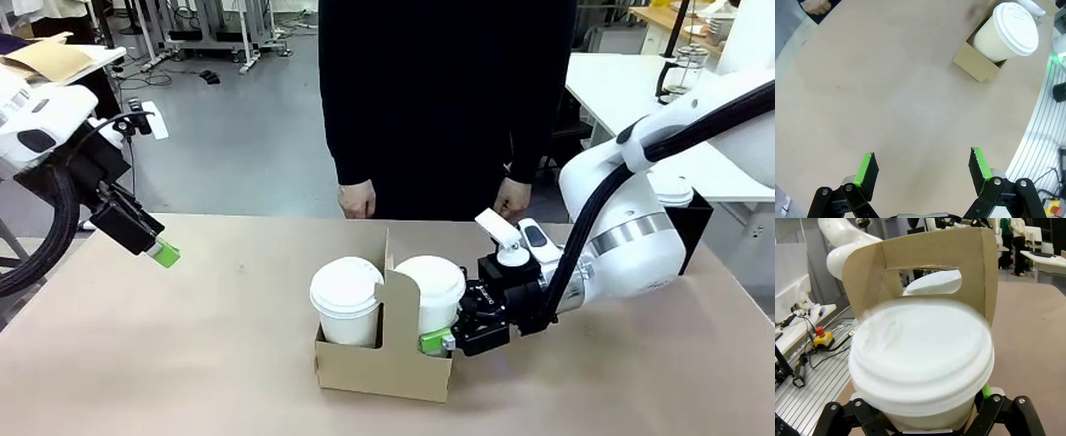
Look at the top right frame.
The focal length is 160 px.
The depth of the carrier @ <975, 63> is 312 millimetres.
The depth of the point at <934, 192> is 328 millimetres.
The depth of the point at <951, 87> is 357 millimetres.
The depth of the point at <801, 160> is 307 millimetres.
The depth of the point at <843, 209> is 86 millimetres.
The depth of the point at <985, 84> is 365 millimetres.
